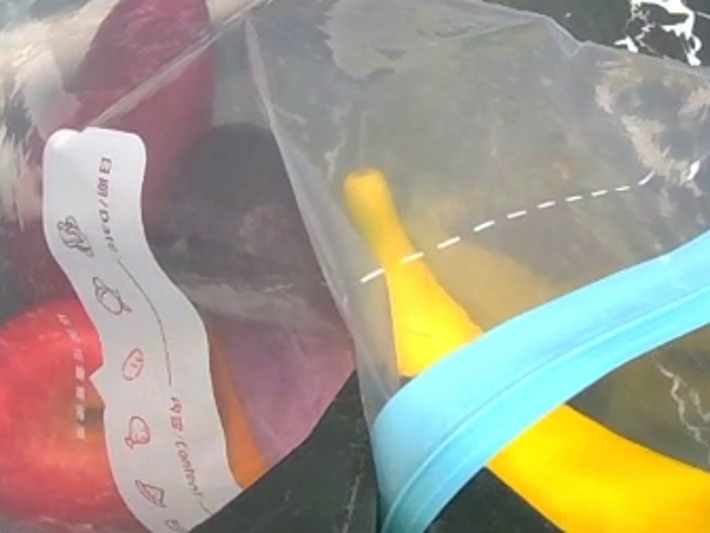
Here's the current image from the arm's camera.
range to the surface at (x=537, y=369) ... 7.2 centimetres.
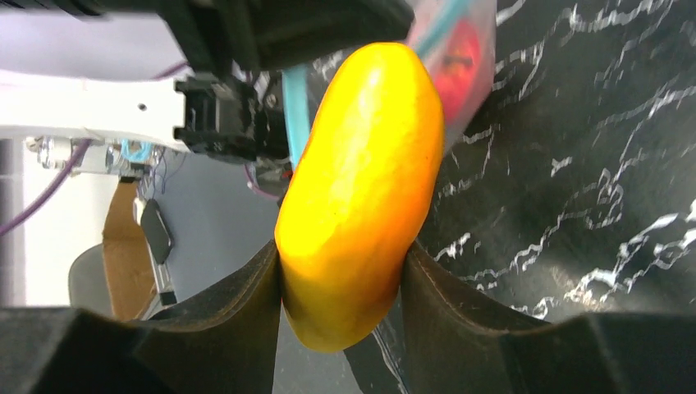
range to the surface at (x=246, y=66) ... 16.2 centimetres.
